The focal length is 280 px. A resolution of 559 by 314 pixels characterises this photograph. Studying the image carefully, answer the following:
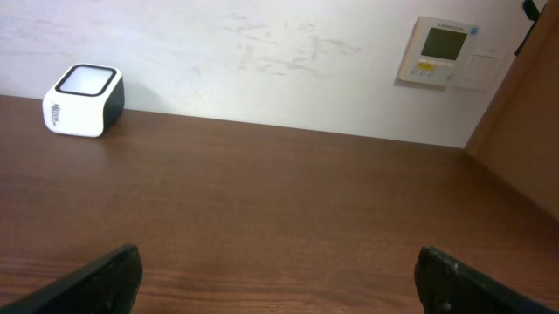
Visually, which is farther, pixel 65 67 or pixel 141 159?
pixel 65 67

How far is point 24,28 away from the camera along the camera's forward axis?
0.507m

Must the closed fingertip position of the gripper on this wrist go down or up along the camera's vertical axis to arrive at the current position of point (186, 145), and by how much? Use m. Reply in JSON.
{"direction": "up", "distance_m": 0.054}

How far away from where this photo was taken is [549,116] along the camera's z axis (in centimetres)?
54.7

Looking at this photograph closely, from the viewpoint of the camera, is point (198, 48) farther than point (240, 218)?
Yes

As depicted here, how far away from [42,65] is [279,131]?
1.569ft

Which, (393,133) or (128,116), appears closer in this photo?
(128,116)

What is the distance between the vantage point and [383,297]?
0.290m

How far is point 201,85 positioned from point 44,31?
0.288 metres

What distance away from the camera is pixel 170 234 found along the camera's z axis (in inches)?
12.52

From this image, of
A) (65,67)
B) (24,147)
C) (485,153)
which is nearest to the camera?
(24,147)

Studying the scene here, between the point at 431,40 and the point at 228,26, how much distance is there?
1.375 ft

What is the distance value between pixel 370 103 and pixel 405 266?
400 mm

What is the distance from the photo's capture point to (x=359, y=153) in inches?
23.06

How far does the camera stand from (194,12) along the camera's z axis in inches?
20.49

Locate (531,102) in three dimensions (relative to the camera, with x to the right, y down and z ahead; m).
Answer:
(0.532, -0.112, 0.586)

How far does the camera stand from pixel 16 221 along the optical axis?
0.979 ft

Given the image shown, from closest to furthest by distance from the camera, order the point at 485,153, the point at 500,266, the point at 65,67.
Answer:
the point at 500,266 < the point at 65,67 < the point at 485,153

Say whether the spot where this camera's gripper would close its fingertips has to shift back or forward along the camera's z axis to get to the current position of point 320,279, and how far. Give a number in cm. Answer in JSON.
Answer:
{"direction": "forward", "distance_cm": 20.3}

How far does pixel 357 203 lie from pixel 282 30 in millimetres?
357

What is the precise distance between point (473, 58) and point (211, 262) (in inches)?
26.69

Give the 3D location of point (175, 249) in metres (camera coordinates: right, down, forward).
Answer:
(-0.107, 0.100, 0.300)

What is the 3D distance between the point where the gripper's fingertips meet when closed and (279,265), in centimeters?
22.6

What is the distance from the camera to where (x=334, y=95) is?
2.046ft

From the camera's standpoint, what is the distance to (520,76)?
2.025 ft

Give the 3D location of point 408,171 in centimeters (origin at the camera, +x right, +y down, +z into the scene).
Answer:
(25.7, 3.0, 55.4)

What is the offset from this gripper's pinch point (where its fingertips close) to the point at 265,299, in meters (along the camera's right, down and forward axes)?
(-0.011, 0.101, 0.172)
